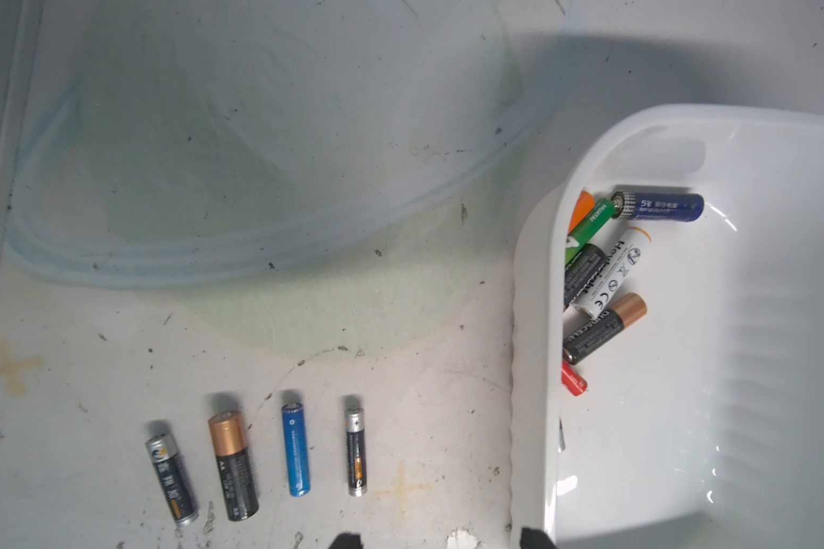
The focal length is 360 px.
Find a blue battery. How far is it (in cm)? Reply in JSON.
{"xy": [293, 414], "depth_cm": 17.3}
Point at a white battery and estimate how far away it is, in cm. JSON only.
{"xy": [631, 245], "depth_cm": 18.9}
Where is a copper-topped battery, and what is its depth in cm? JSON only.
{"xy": [225, 423], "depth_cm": 16.6}
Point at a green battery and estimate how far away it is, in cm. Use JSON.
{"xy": [603, 213], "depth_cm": 18.3}
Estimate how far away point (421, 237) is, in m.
0.180
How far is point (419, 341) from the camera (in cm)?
18.8
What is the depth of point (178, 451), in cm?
17.6
